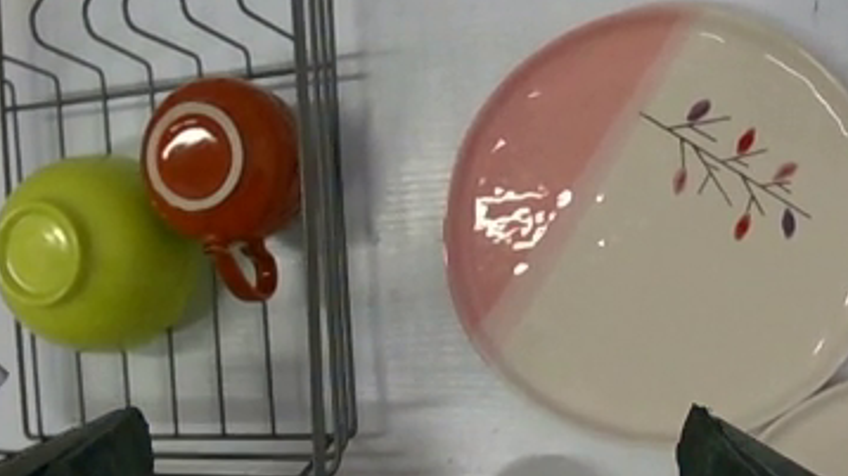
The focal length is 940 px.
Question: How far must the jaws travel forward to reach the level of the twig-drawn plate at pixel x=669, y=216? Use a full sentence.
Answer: Moving straight along its axis, the tool tip reaches the level of the twig-drawn plate at pixel x=669, y=216 after 24.7 centimetres.

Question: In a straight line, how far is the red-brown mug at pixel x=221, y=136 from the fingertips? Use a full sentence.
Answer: The distance separating the red-brown mug at pixel x=221, y=136 from the fingertips is 31.1 centimetres.

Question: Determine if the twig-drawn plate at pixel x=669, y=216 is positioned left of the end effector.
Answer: No

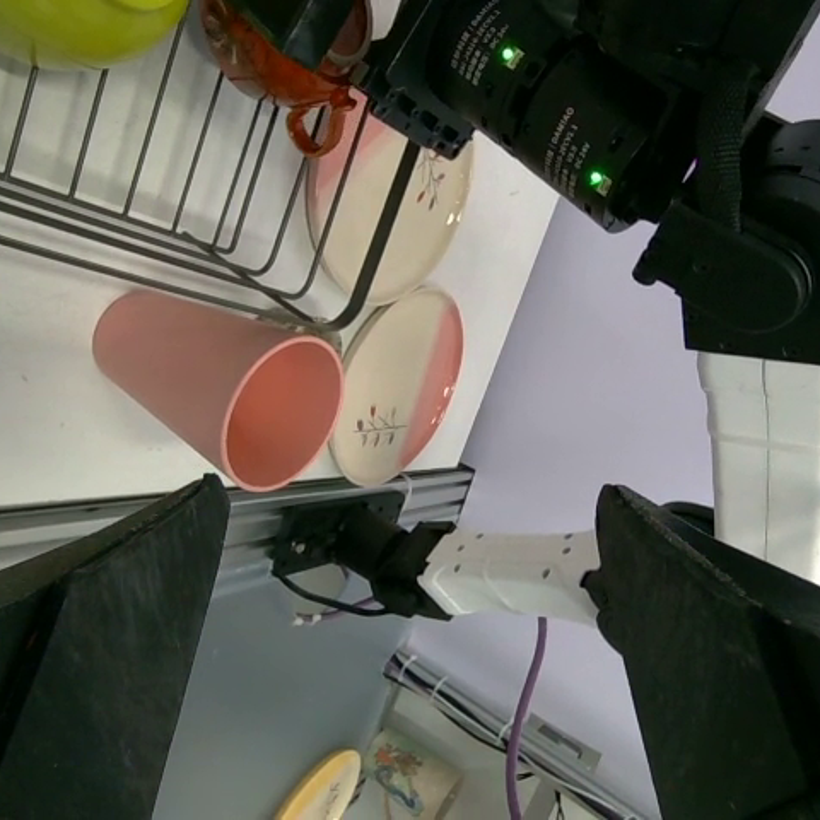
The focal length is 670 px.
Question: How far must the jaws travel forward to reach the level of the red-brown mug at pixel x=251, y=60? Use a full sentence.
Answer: Moving straight along its axis, the tool tip reaches the level of the red-brown mug at pixel x=251, y=60 after 25.5 centimetres.

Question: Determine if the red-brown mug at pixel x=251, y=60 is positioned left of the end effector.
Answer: Yes

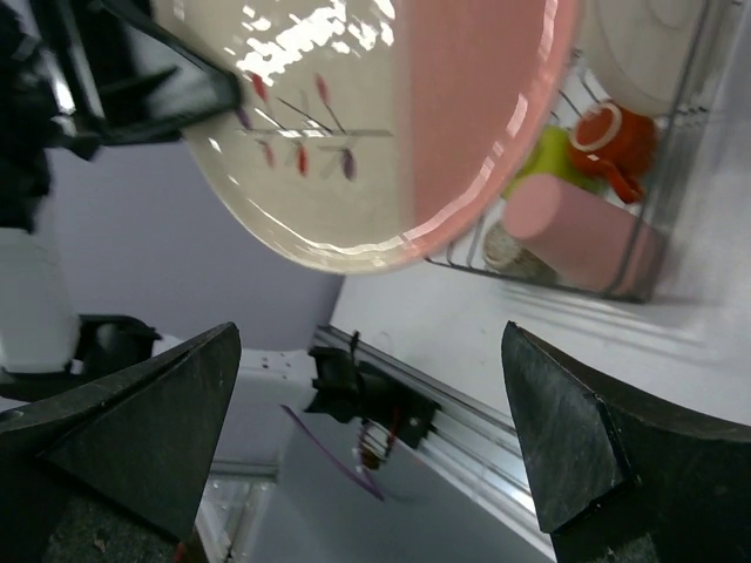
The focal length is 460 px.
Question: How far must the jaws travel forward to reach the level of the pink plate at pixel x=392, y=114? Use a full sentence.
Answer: Moving straight along its axis, the tool tip reaches the level of the pink plate at pixel x=392, y=114 after 8.7 centimetres.

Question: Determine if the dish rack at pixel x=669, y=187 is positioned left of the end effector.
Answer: No

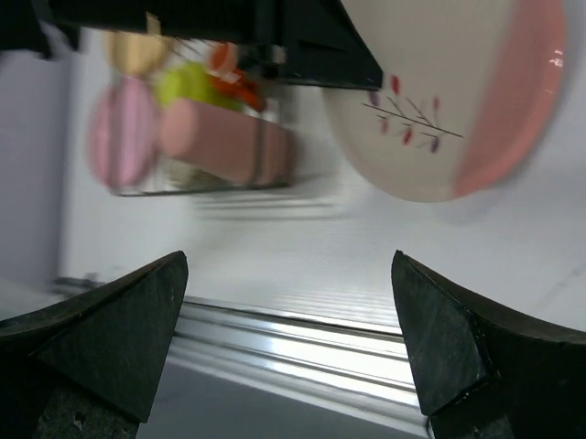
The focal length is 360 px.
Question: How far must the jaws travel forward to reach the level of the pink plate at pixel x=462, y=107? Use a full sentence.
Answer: Moving straight along its axis, the tool tip reaches the level of the pink plate at pixel x=462, y=107 after 18.4 centimetres.

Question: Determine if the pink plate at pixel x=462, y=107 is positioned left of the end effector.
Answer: No

